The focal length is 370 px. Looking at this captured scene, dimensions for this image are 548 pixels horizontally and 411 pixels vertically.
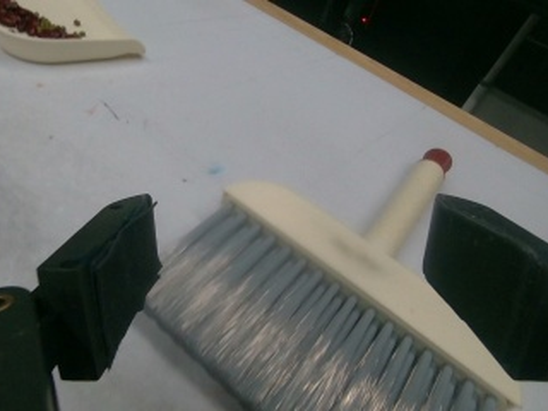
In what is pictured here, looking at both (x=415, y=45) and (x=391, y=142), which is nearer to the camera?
(x=391, y=142)

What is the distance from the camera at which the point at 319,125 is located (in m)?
0.314

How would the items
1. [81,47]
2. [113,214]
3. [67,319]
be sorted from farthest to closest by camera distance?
[81,47], [113,214], [67,319]

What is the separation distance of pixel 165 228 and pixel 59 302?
0.441 ft

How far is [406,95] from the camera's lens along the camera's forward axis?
404mm

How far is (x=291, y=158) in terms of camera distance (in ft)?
0.890

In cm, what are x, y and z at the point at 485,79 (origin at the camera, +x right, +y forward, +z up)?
(79.1, 141.2, 47.2)

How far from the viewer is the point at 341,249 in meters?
0.186

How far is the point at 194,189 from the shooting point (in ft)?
0.731

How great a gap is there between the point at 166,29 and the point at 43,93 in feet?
0.541

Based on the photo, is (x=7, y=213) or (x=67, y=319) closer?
(x=67, y=319)

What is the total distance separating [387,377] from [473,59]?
1.617 m

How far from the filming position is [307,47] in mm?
430

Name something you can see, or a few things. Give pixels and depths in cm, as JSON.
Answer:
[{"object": "brush bristles", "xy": [302, 334], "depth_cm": 15.4}]

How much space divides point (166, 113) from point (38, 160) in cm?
9.4

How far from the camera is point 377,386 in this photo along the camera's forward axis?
0.146 metres

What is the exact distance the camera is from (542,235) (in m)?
0.288

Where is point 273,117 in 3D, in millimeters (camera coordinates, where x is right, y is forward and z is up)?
(-1, 305, 72)
